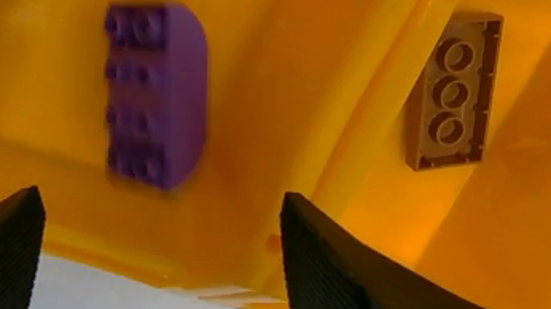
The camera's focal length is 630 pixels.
<question>Does the purple brick at (x=156, y=96) lie within pixel columns width / 2 to width?</question>
<answer>No</answer>
<question>To carry the purple brick at (x=156, y=96) over to the brown brick at (x=456, y=93), should the arm head toward the right side of the frame?</question>
<answer>Yes</answer>
<question>Which side should I shove the brown brick at (x=456, y=93) from, left or right, so it slides out of the frame across the closer side edge?</question>
<answer>Left</answer>
